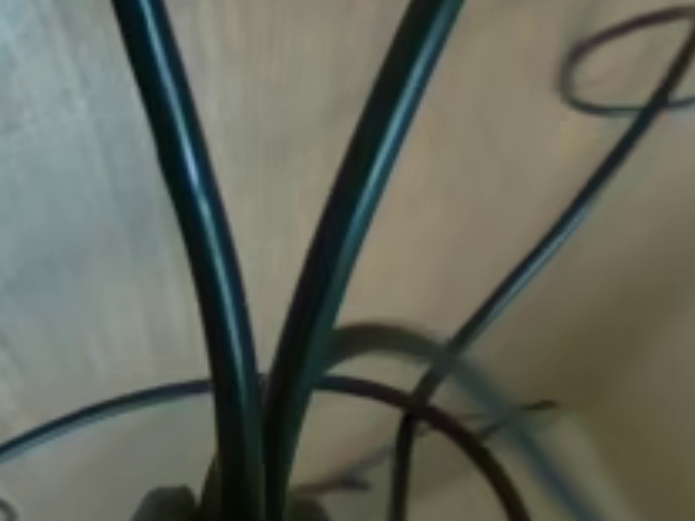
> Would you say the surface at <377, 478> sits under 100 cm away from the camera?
yes
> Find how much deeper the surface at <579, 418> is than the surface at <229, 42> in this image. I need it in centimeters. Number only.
88.8
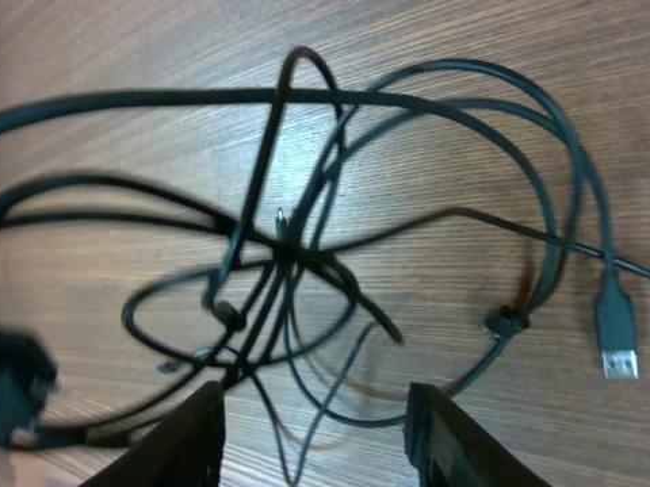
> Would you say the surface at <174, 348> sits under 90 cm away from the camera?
yes
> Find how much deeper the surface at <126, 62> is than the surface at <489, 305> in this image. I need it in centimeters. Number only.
13.6
